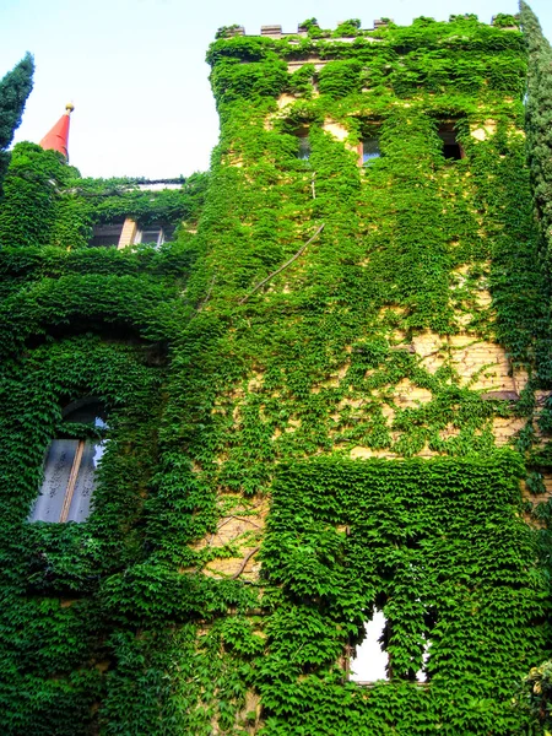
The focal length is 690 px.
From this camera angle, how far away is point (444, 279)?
443 inches

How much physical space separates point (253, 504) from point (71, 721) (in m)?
3.37

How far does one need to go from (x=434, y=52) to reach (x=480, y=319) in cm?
711

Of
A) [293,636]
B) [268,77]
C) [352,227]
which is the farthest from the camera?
[268,77]

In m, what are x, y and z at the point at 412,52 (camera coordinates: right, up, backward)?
(2.95, 6.81, -14.87)

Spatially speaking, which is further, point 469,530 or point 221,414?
point 221,414

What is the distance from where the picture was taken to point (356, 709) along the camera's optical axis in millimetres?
7707

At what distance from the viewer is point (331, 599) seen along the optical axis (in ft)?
27.5

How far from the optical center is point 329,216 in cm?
1235

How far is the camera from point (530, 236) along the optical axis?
37.9 ft

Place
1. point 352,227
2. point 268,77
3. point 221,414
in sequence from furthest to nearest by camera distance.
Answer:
point 268,77 → point 352,227 → point 221,414

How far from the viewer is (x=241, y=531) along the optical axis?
9.24 meters

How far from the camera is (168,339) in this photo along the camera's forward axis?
11.3 metres

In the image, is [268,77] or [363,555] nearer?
[363,555]

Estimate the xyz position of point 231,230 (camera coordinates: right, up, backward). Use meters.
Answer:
(-0.81, 2.48, -12.41)

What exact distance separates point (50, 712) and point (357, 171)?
10.2 m

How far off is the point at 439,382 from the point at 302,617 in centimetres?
400

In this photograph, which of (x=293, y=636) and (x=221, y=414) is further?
(x=221, y=414)

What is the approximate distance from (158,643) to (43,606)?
170cm

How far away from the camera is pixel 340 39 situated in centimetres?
1559

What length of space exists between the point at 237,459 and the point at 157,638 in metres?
2.58

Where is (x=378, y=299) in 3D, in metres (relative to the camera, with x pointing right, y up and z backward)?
(1.66, 1.11, -11.20)

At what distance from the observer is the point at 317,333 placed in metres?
10.9
